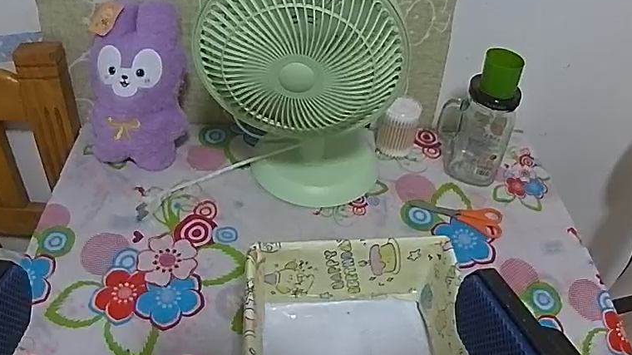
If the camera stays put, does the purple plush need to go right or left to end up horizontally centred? right
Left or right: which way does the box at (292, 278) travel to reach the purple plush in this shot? left
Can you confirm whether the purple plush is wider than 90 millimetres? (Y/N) Y
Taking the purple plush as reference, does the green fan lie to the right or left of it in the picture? right
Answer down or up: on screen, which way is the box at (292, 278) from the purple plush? down
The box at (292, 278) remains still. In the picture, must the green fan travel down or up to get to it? down
